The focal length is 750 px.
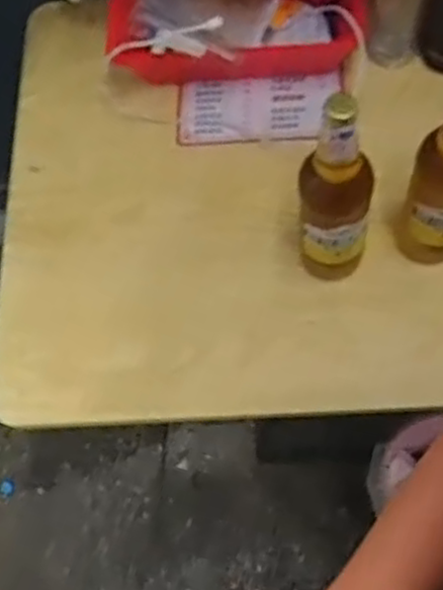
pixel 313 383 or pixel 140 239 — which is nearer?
pixel 313 383

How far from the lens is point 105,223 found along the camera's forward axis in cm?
87.4

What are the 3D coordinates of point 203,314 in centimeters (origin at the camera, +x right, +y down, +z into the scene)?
(-1.9, 2.2, 83.4)

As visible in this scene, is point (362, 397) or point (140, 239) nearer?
point (362, 397)

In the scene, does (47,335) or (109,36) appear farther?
(109,36)

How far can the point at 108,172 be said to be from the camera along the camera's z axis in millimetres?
895

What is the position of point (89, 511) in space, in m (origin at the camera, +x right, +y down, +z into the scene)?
(-0.251, 0.411, 1.412)

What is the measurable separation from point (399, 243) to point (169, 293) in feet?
0.846

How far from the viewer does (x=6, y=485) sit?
1467mm

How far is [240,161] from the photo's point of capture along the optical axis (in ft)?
2.944

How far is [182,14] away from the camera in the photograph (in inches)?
33.86

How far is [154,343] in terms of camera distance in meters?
0.824

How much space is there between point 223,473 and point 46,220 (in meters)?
0.718

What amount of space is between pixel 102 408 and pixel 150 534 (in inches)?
26.27

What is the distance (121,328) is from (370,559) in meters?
0.440

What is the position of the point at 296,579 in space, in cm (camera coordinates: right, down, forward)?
(13.2, 49.9, 129.0)

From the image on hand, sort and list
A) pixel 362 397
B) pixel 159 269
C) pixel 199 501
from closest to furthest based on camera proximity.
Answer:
1. pixel 362 397
2. pixel 159 269
3. pixel 199 501

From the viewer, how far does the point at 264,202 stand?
34.04 inches

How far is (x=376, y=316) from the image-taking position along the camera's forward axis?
0.809 metres

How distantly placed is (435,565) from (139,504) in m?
1.028

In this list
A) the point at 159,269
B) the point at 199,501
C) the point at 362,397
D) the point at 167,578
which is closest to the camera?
the point at 362,397

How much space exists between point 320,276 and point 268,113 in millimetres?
224

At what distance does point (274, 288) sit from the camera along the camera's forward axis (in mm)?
834
